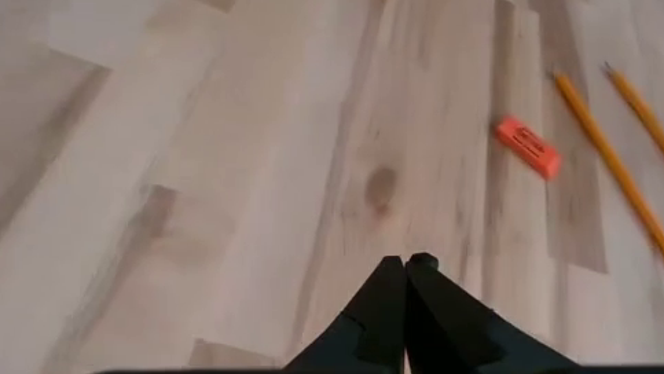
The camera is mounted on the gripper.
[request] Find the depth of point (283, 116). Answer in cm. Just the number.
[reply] 25.6
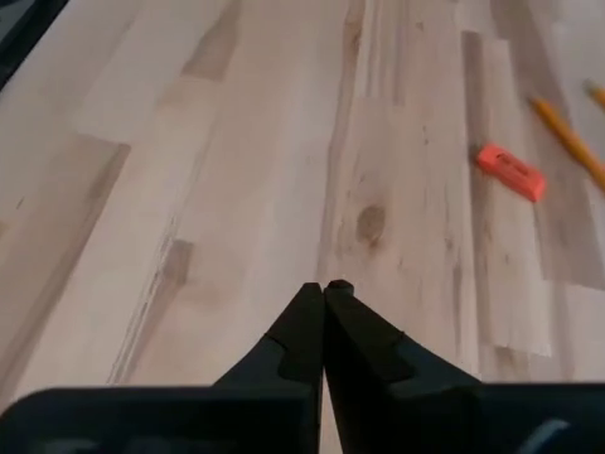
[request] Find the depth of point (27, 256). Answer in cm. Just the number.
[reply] 20.6
